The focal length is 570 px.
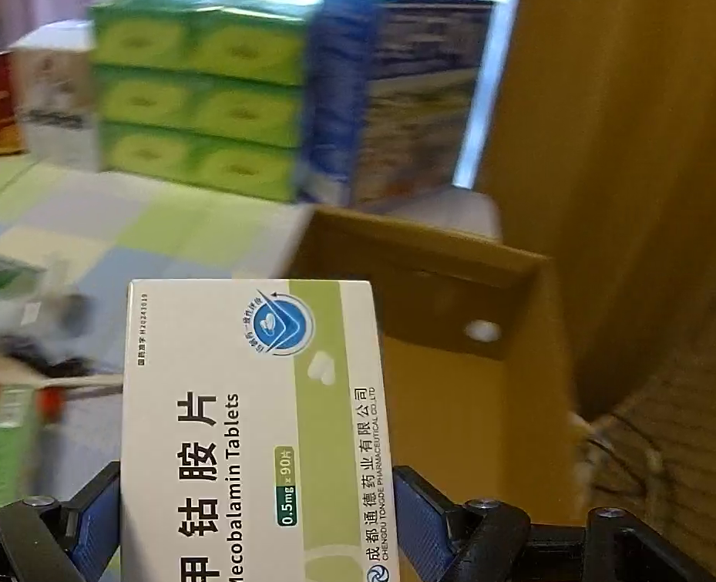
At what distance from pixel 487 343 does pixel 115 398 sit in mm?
347

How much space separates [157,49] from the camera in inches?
23.41

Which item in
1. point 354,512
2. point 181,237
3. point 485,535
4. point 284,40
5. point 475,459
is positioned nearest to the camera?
point 485,535

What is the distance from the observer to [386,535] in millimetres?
111

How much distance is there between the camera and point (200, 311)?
4.92 inches

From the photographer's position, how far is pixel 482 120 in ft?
2.51

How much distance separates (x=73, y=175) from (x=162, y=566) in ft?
2.39

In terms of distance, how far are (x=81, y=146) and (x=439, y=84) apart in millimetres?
468

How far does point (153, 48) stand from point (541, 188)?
1.799ft

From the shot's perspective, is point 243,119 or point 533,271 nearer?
point 533,271

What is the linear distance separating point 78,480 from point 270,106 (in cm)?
44.5

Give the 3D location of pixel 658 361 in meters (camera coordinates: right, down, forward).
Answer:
(0.568, 0.117, 0.972)

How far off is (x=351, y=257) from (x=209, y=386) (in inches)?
15.47

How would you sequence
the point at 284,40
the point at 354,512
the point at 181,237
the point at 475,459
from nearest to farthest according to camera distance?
the point at 354,512
the point at 475,459
the point at 284,40
the point at 181,237

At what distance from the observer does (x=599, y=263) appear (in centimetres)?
86.3

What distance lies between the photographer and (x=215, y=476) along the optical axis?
10.8 centimetres

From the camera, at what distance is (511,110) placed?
0.73 metres

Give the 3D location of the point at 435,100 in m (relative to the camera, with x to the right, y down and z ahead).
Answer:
(0.100, -0.231, 0.676)

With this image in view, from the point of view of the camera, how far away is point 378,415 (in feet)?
0.40

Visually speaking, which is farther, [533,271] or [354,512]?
[533,271]

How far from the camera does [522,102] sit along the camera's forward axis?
0.72 m

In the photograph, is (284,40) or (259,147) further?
(259,147)

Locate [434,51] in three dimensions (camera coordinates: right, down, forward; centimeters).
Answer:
(9.5, -27.4, 62.3)
